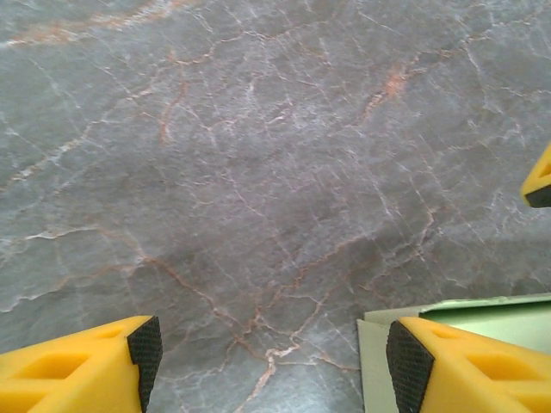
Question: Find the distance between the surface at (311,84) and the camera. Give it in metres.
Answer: 0.170

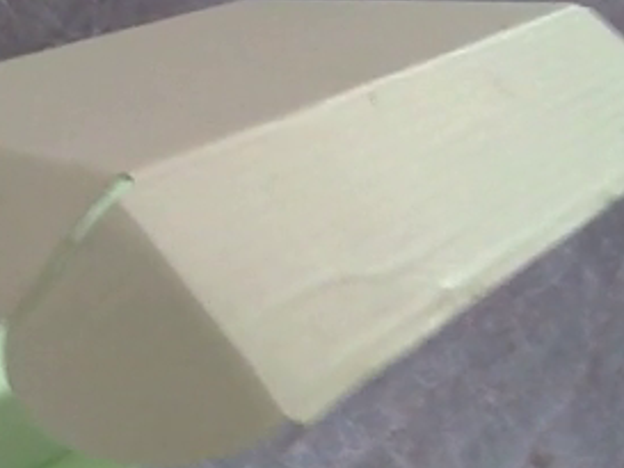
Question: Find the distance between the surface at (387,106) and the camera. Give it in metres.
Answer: 0.162

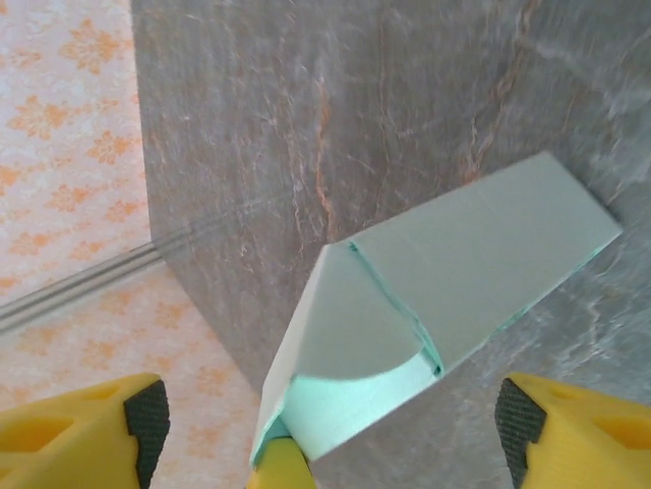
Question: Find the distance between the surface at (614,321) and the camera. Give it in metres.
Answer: 0.162

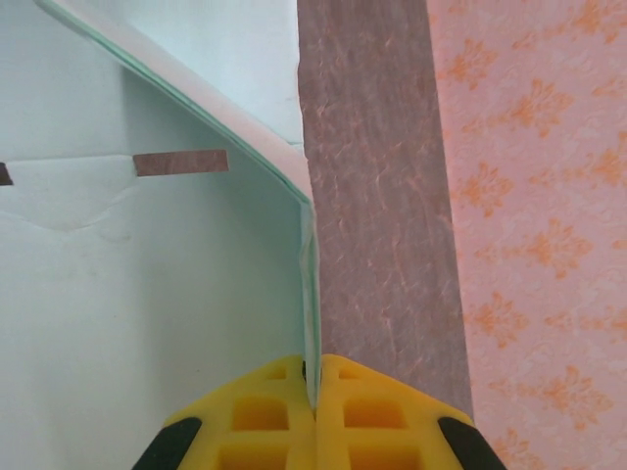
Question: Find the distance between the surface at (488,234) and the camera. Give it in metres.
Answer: 0.416

